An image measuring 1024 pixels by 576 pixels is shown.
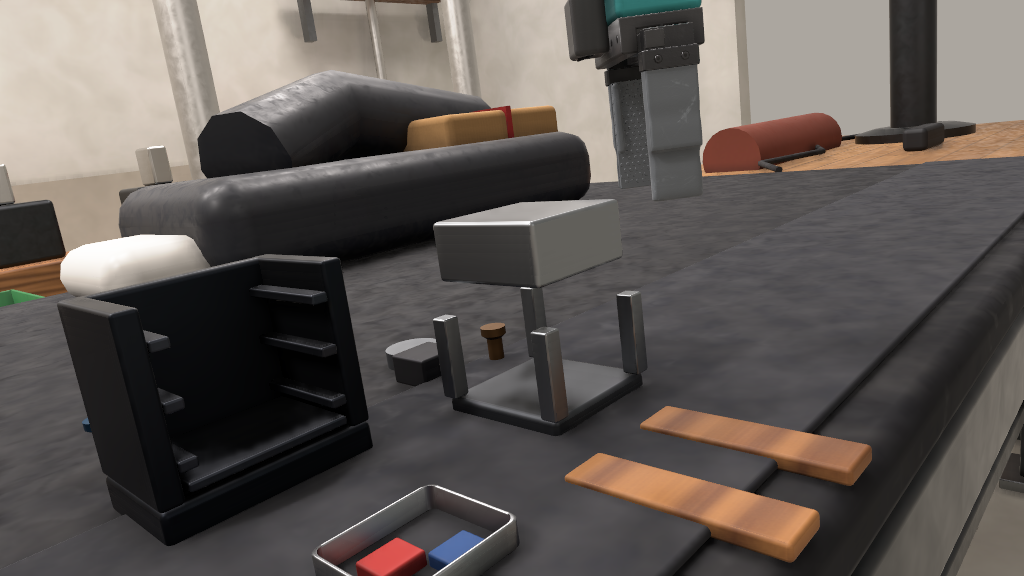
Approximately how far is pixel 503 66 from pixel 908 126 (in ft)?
17.765

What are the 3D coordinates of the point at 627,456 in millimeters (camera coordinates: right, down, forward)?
(79, 115, 481)

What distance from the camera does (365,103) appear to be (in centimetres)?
183.8

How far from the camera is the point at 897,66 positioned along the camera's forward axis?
11.087ft

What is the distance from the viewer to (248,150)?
5.038 ft

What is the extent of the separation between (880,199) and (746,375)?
1027 mm

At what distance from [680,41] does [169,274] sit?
3.836ft

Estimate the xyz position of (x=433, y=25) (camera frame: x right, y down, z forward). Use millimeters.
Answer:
(-862, -2884, 7725)

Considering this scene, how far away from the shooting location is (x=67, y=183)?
533.6cm

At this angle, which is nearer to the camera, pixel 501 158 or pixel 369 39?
pixel 501 158

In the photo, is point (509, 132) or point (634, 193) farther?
point (634, 193)

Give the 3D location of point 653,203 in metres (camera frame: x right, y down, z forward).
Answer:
(0.383, -0.229, 1.904)

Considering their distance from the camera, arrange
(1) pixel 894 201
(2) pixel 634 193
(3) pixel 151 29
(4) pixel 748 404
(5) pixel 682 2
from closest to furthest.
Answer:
(5) pixel 682 2
(4) pixel 748 404
(1) pixel 894 201
(2) pixel 634 193
(3) pixel 151 29

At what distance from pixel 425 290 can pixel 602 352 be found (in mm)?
511

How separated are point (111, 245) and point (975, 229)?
4.901 ft

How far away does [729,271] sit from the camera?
3.209 ft

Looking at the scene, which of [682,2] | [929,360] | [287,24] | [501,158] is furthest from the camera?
[287,24]

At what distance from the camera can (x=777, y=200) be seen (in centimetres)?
165.8

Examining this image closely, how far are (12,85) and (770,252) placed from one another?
19.318 ft

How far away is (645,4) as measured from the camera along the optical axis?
1.292ft

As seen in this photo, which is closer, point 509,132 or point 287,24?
point 509,132

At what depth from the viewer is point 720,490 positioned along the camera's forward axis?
1.365 ft

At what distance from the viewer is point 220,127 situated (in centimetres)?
152.5
